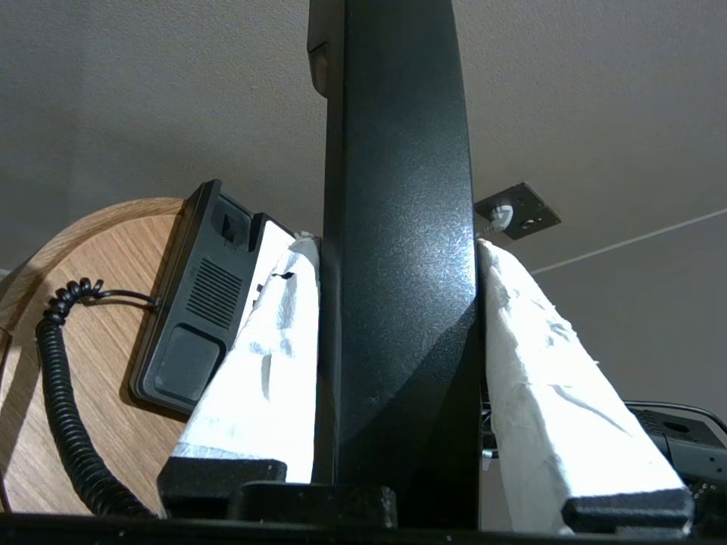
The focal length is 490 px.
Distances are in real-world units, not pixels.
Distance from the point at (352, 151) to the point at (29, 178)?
About 602 mm.
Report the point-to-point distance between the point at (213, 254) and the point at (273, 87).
About 179 mm.
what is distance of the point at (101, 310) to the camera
About 383 mm.
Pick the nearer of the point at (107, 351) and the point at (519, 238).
The point at (107, 351).
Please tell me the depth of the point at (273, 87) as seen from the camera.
About 481 mm.
